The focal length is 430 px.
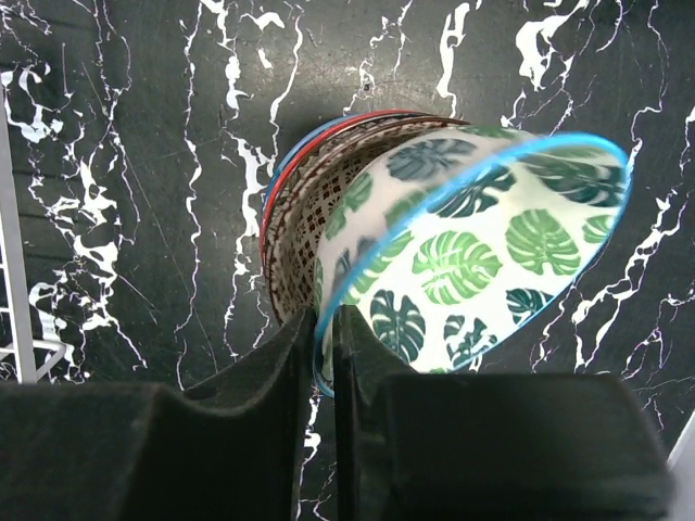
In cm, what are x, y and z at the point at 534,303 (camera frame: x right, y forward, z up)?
(8.3, 18.9, -1.7)

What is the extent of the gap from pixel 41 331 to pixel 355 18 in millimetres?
293

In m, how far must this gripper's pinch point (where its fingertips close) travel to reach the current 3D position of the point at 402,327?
0.056

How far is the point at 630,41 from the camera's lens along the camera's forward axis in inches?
10.32

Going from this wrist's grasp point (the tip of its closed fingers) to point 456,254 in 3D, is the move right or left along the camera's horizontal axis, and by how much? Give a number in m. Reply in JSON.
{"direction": "right", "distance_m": 0.057}

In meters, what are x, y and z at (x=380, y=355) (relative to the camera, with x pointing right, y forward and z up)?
(0.007, 0.095, -0.020)

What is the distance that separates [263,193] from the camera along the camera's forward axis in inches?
10.84

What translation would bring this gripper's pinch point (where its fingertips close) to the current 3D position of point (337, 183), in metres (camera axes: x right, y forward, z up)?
(0.004, 0.009, 0.046)

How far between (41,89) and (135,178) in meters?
0.068

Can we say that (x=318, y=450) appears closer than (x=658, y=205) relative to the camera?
No

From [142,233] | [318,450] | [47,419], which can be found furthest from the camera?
[318,450]

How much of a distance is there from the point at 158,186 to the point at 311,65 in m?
0.120

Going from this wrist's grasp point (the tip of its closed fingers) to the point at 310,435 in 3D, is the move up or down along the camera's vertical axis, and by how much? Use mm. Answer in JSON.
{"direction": "down", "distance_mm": 122}

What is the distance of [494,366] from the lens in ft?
1.111

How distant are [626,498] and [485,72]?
27.7cm

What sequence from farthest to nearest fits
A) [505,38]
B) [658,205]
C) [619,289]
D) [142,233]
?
[619,289] → [658,205] → [142,233] → [505,38]

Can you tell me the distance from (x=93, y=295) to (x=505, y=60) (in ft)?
1.013

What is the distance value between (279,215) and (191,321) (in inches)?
6.83

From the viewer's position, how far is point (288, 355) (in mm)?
97

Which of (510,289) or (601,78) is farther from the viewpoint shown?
(601,78)

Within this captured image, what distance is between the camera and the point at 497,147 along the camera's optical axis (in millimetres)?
107

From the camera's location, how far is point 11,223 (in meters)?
0.218

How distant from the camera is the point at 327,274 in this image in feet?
0.411

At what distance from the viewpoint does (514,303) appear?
0.192 meters

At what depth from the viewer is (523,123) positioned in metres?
0.274

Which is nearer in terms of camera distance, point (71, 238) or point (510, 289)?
point (510, 289)

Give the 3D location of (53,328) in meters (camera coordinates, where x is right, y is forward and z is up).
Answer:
(-0.205, 0.295, -0.044)
